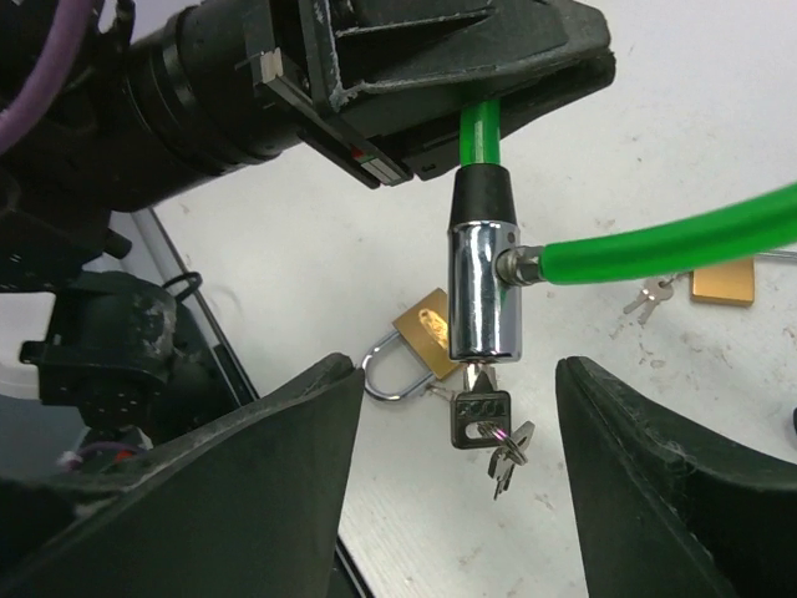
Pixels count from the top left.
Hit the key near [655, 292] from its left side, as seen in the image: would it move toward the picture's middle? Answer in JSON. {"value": "no"}
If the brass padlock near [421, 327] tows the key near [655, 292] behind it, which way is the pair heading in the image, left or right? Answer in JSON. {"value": "left"}
